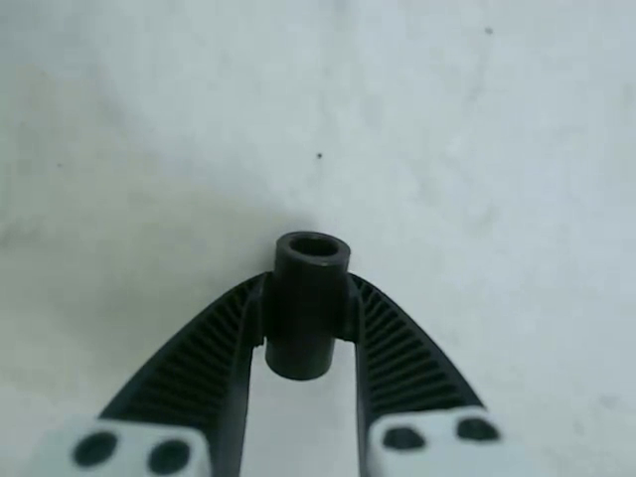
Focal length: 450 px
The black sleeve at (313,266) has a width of 2.4cm.
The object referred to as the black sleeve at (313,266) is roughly 4.1cm long.
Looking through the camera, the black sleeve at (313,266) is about 10.9cm away.
